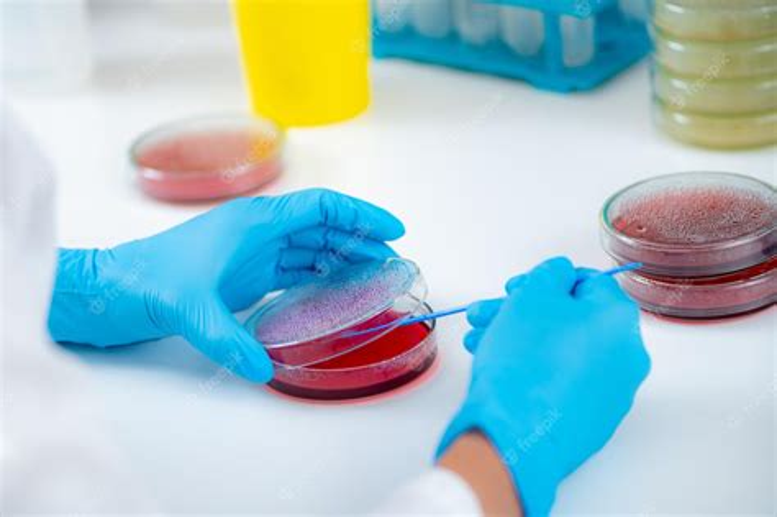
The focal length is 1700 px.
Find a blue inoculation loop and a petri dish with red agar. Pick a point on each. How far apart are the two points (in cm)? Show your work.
Blue inoculation loop: at (464, 309), depth ≈ 87.3 cm
Petri dish with red agar: at (348, 332), depth ≈ 87.7 cm
Difference across the image ≈ 6.1 cm
Depth difference = 87.7 - 87.3 = 0.4 cm
Distance = sqrt(difference across the image^2 + depth difference^2) = sqrt(6.1^2 + 0.4^2) = 6.1 cm
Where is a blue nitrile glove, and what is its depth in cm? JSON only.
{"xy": [213, 273], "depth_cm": 89.5}
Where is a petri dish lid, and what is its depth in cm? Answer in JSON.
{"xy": [338, 307], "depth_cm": 89.4}
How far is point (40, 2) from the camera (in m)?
1.22
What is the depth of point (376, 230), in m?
0.94
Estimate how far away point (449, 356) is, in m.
0.90
